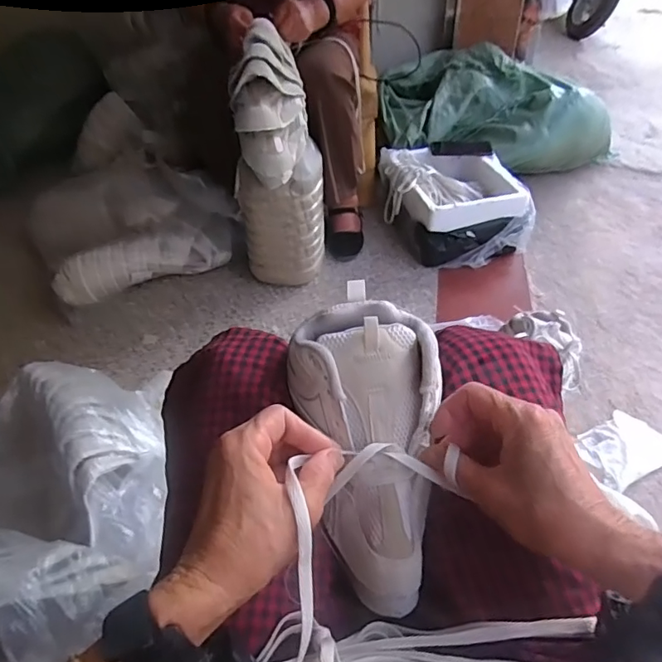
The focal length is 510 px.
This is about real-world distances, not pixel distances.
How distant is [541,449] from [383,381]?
11.5 cm

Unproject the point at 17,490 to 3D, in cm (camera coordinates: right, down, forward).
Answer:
(-48.5, 24.7, 76.7)

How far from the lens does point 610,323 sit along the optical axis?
117.3 centimetres

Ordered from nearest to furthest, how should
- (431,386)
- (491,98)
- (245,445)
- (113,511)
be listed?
(245,445), (431,386), (113,511), (491,98)

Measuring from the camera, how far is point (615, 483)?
2.762 feet

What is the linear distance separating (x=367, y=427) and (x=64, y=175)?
160.8 cm

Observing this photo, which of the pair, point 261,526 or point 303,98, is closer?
point 261,526

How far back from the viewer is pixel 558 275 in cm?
129.2

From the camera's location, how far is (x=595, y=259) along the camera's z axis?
1.344 m

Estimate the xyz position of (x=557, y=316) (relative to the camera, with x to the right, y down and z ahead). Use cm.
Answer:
(36.4, -2.3, 81.8)

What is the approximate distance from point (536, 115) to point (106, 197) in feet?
3.906

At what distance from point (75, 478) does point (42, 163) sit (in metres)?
1.264

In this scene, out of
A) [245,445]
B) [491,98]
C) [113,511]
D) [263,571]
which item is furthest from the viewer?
[491,98]

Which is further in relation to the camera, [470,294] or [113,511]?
[470,294]

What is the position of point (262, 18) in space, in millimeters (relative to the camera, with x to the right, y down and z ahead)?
(-133, -604, 988)

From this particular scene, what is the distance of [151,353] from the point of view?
109.5 cm

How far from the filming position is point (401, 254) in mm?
1329

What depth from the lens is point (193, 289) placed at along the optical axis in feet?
4.134

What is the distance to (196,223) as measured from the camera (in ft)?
4.125

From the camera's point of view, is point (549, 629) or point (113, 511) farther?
point (113, 511)

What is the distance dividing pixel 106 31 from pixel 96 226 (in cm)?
73.1

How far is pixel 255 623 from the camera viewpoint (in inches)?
12.74

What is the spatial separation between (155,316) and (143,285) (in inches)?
5.47
